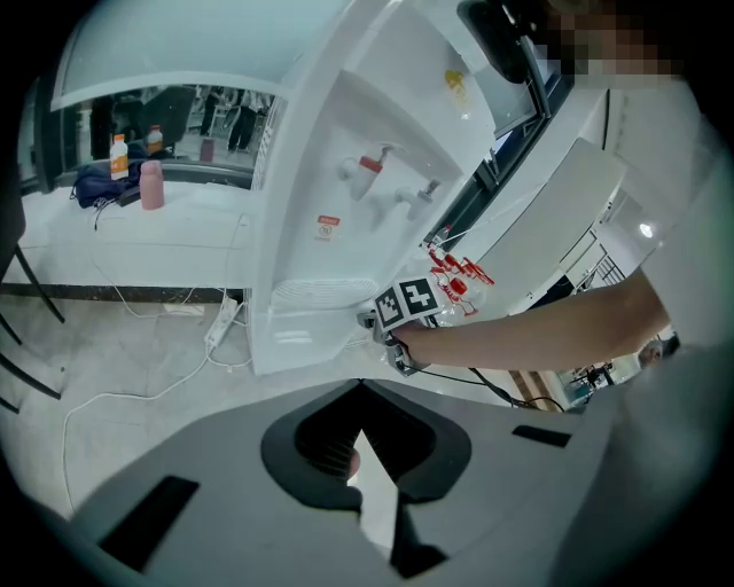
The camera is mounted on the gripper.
### Tell me if the power strip at (218, 327) is farther away than pixel (218, 383). (Y/N)
Y

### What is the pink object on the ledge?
It is a pink bottle.

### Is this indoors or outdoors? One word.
Indoors

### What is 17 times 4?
17 times 4 is 68.

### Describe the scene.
A wide-angle view from a gripper shows a tall white machine with a red-handled tap and another tap beside it. A person's arm reaches in from the right, holding a device with black-and-white square markers. On the left, a few items sit on a white ledge by a window, and a white cable runs across the floor.

